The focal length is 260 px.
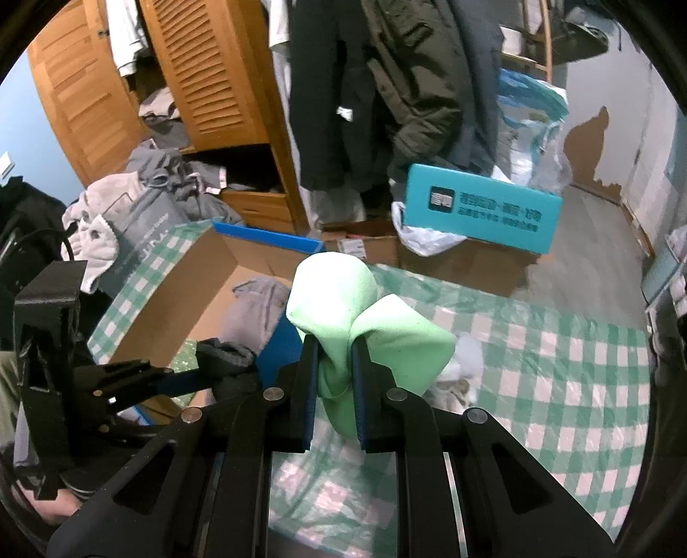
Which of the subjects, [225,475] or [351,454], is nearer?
[225,475]

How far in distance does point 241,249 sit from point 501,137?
55.2 centimetres

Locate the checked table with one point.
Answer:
(558,386)

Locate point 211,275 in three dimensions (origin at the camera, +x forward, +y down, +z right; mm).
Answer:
(442, -4, -217)

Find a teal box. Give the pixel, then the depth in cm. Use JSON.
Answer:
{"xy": [480, 210], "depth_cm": 46.1}

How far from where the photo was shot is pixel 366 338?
5.08 inches

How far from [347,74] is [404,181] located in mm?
276

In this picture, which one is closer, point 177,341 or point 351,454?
point 351,454

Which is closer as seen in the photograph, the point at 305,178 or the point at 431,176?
the point at 431,176

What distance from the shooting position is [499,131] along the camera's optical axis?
0.394 m

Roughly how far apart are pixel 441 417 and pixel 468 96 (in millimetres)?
530

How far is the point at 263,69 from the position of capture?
1.867ft

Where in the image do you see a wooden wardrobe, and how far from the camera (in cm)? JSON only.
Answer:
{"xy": [206, 86], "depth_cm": 60.1}

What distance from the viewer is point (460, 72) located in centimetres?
32.0

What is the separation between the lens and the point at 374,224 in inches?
32.49

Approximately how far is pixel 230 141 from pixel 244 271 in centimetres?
55.6

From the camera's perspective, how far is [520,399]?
26.3 centimetres

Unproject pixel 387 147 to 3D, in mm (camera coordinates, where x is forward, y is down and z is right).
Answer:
(584, -318, 134)

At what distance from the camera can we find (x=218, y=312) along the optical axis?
0.433 metres

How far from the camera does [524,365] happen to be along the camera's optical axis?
28.6 centimetres

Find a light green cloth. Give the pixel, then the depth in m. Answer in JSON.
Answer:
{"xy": [360, 313], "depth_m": 0.137}
